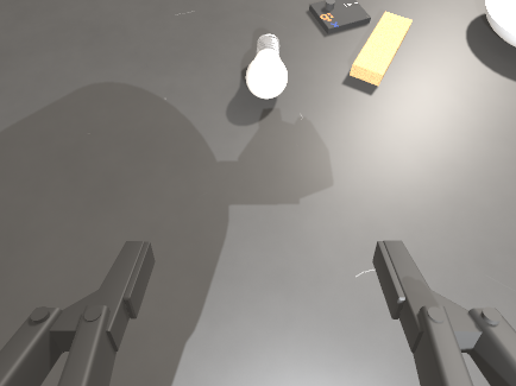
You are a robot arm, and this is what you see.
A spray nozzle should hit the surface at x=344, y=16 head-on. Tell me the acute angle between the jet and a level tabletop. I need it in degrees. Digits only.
90
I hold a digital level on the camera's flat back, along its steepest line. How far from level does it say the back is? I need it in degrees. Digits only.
27
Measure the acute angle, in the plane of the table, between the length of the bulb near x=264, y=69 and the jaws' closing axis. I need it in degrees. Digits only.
87
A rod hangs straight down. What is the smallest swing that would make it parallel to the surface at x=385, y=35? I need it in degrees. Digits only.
90
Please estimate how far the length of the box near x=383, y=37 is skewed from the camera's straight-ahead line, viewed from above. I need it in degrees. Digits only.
29
